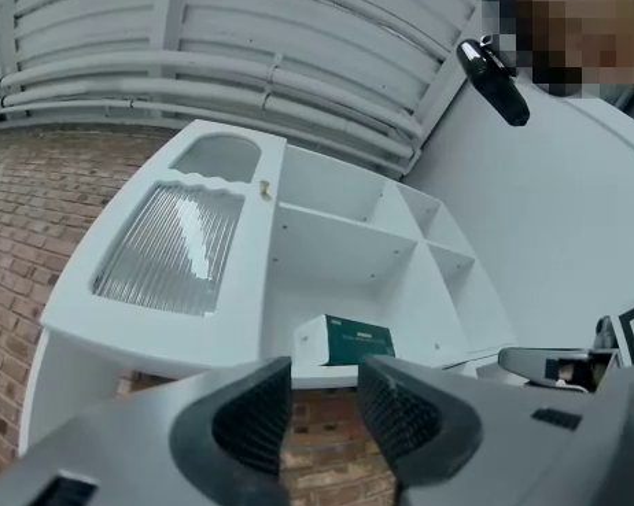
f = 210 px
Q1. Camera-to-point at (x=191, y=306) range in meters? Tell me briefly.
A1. Roughly 0.244 m from the viewpoint.

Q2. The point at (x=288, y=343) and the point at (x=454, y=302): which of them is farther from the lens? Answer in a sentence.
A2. The point at (x=454, y=302) is the more distant one.

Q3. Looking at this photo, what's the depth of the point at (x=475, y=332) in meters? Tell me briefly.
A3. 0.545 m or so.

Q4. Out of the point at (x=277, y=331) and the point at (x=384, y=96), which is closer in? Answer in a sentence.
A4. The point at (x=277, y=331) is closer.

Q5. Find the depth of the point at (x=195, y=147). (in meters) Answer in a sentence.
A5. The camera is 0.460 m from the point at (x=195, y=147).

